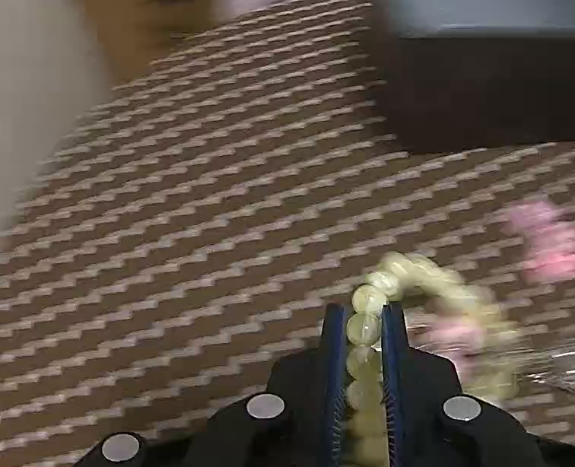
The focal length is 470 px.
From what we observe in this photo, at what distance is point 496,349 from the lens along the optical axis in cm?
15.0

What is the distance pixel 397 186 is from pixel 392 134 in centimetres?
2.5

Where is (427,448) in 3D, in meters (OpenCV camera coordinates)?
(0.023, 0.038, 0.073)

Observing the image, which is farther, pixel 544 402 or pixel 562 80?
pixel 562 80

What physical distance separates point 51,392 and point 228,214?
10.3cm

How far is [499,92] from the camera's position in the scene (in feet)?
0.54

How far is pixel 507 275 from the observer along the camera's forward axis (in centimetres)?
16.5

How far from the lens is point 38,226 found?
200mm

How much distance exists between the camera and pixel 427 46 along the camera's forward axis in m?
0.15

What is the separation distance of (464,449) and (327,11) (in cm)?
25.9

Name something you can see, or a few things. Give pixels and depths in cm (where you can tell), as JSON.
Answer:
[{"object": "box", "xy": [517, 46], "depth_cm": 14.5}, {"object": "pale yellow-green bead bracelet", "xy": [427, 284]}, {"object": "brown dotted round table", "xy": [212, 238], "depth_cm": 18.8}]

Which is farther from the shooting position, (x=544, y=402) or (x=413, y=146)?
(x=413, y=146)

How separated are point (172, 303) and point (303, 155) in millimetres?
85

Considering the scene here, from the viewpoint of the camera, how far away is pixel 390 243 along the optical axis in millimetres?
178

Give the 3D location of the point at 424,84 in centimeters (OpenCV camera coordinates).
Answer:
(5.0, -5.5, 16.2)

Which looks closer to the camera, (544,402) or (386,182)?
(544,402)

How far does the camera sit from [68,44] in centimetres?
88.6

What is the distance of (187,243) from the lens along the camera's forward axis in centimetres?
18.8
